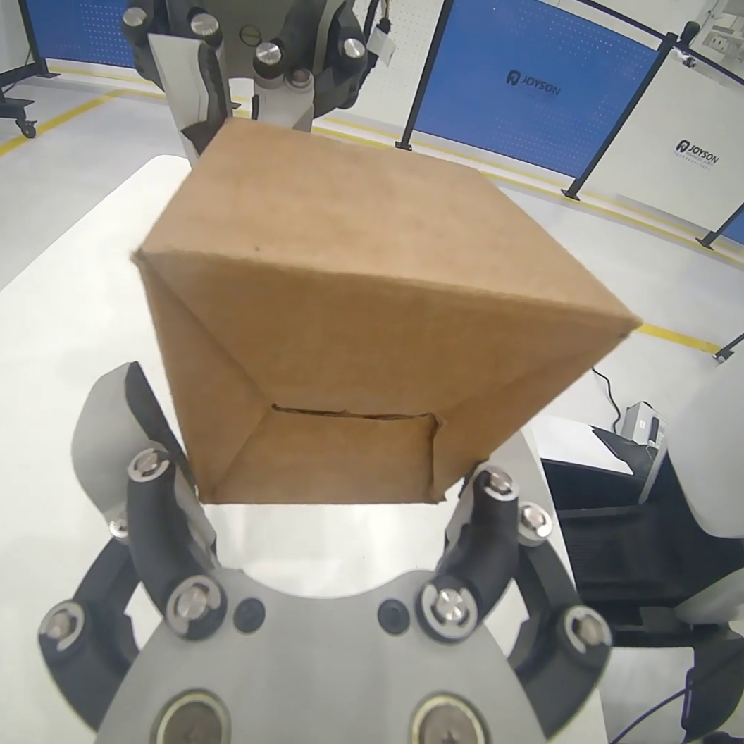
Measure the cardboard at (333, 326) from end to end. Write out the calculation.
Actual size ≈ 11.1 cm
Edges: (194, 472), (480, 174)
Size in the image = sqrt((480 - 194)^2 + (472 - 174)^2) = 413 px
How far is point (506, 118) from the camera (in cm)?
243.7
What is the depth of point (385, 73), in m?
2.334
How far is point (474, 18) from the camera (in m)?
2.011
